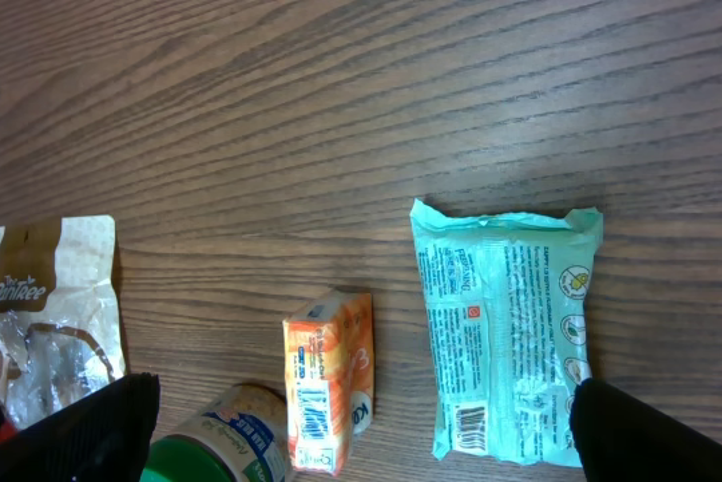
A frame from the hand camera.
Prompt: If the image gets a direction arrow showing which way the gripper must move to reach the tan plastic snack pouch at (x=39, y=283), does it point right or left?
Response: Left.

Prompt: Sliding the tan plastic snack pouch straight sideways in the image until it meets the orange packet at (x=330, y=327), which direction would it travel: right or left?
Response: Right.

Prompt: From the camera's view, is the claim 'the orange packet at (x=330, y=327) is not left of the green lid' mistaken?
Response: No.

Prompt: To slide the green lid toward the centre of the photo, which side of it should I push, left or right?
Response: Left.

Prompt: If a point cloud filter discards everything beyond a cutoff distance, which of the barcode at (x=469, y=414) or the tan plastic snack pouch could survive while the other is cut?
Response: The barcode.

